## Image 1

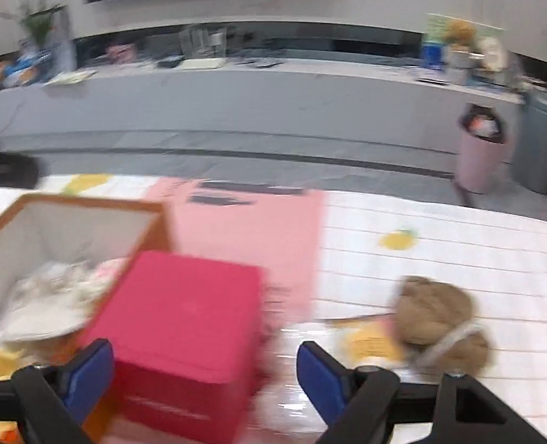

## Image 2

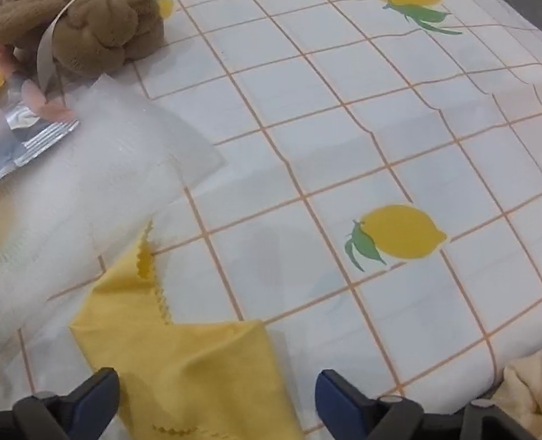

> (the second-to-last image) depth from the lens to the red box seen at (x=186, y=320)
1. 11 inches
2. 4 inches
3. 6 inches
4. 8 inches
1. 11 inches
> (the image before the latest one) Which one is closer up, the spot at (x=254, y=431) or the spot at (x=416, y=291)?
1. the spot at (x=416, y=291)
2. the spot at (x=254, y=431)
2. the spot at (x=254, y=431)
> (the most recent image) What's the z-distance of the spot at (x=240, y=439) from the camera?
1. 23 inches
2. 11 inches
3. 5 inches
3. 5 inches
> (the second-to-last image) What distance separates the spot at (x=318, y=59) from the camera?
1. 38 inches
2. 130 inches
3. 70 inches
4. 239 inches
3. 70 inches
